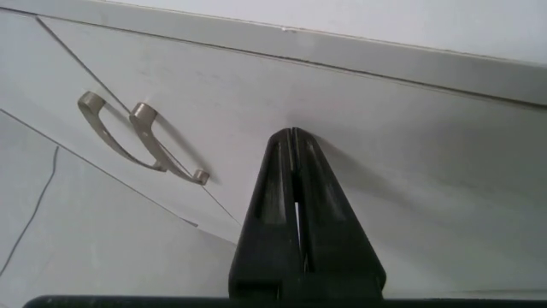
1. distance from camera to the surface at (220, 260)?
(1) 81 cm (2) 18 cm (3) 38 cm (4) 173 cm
(1) 81 cm
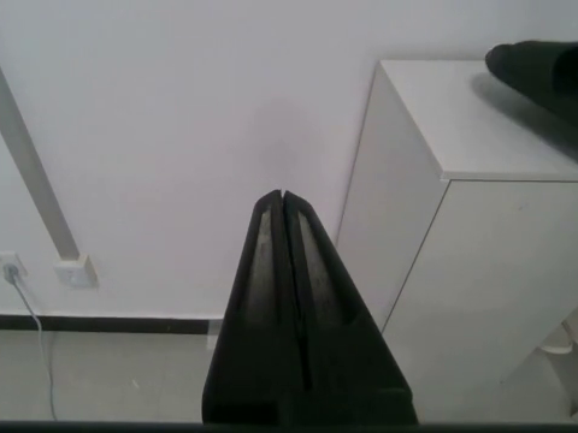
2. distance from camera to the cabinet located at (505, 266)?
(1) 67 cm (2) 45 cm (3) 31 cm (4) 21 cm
(2) 45 cm
